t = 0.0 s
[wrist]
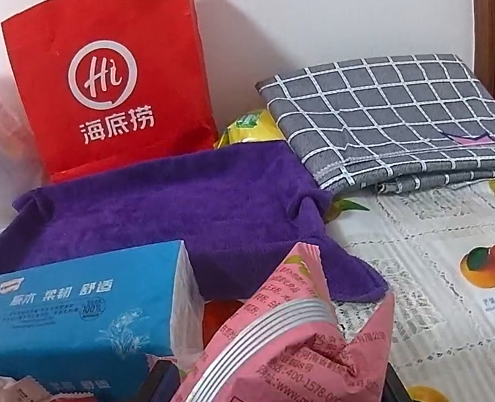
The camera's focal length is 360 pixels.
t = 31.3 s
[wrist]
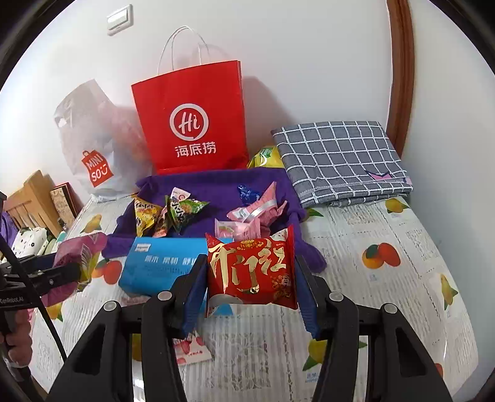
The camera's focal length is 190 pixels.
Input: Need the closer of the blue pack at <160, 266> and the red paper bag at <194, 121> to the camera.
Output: the blue pack
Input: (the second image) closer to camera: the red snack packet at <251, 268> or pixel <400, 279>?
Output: the red snack packet at <251, 268>
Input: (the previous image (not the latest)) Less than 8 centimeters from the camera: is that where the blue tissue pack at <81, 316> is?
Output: no
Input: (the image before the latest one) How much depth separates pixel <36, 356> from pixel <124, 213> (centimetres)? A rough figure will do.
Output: 23 centimeters
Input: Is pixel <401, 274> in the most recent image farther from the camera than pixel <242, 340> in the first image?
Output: yes
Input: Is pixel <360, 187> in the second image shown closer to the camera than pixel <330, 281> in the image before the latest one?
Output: no
